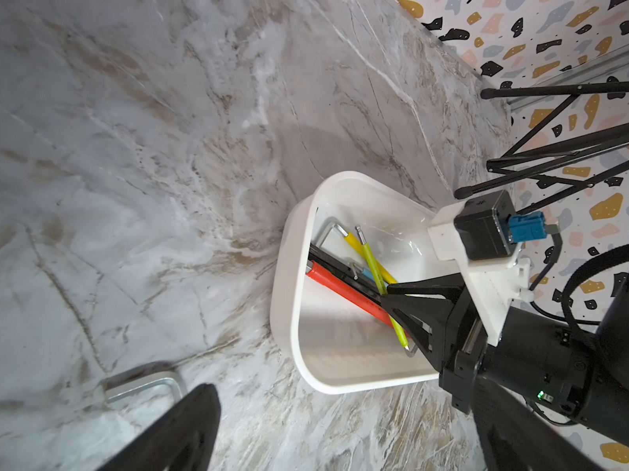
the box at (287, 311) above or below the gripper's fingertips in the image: above
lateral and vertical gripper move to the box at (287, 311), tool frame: 0.040 metres left, 0.031 metres down
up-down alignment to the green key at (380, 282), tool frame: 0.075 metres down
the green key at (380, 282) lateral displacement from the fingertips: 0.038 metres right
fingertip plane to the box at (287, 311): 0.079 metres
